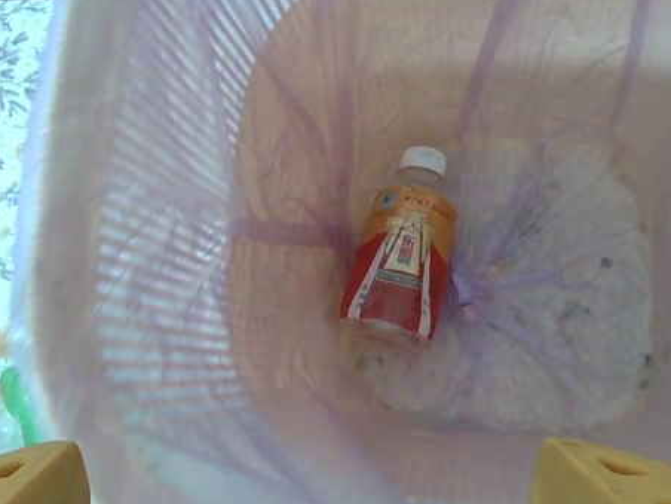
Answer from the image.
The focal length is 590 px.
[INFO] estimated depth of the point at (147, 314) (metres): 0.171
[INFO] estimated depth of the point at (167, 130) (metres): 0.187
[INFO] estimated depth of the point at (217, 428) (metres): 0.173
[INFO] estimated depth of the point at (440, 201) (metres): 0.374
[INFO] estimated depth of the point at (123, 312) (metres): 0.159
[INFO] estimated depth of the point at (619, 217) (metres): 0.399
